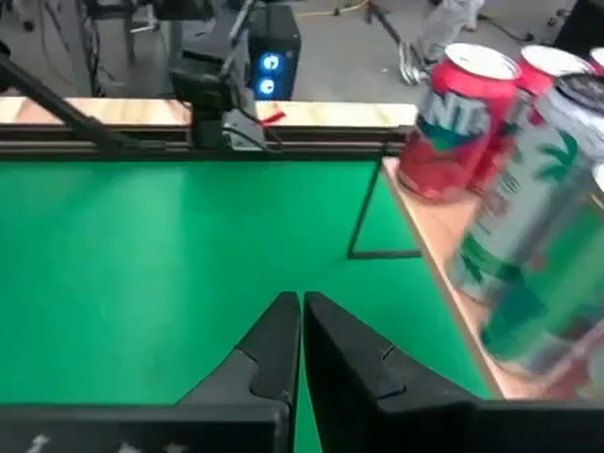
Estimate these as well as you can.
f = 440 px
**To swap the places of the silver-and-red beverage can at x=468, y=100 and the raspberry lime can at x=588, y=123, which way in the image must the raspberry lime can at x=588, y=123 move, left or right?**
left

**From the camera's view, which side of the silver-and-red beverage can at x=468, y=100 should I push, left or right, to slide it away from the raspberry lime can at x=588, y=123?**
right

**If someone denied that the raspberry lime can at x=588, y=123 is farther from the camera than the silver-and-red beverage can at x=468, y=100, would they be right or wrong?**
right

**If the silver-and-red beverage can at x=468, y=100 were put where the raspberry lime can at x=588, y=123 is and the raspberry lime can at x=588, y=123 where the silver-and-red beverage can at x=468, y=100 is, would the raspberry lime can at x=588, y=123 be moving toward the camera?**
no

